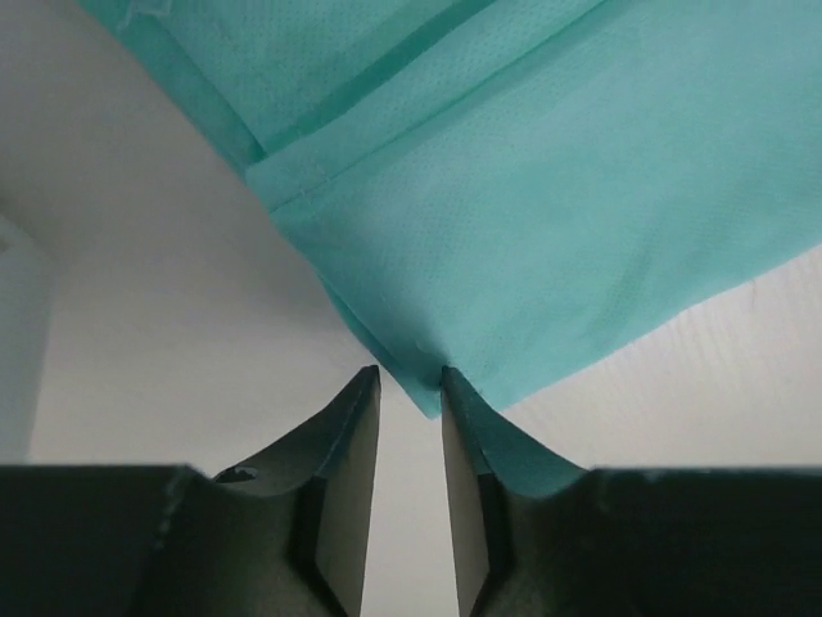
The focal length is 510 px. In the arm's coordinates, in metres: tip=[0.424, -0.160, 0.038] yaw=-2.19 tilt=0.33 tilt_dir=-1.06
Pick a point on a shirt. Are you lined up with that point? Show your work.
Shirt: pixel (540, 206)
Spot straight below the gripper: (395, 347)
Error right in the picture ≈ 0.041 m
Error up in the picture ≈ 0.045 m
Picture right, in the arm's axes = (cos(yaw), sin(yaw)) = (cos(-2.19), sin(-2.19)) = (-0.580, -0.814)
Picture up, in the arm's axes = (-sin(yaw), cos(yaw)) = (0.814, -0.580)
Move = error right × picture right + error up × picture up = 0.041 × (-0.580, -0.814) + 0.045 × (0.814, -0.580) = (0.013, -0.059) m
Goal = tip + move = (0.424, -0.160) + (0.013, -0.059) = (0.437, -0.219) m
Distance to move = √(0.013² + (-0.059)²) = 0.060 m
Lined up (within 0.02 m)? 0.060 ≥ 0.02, so no
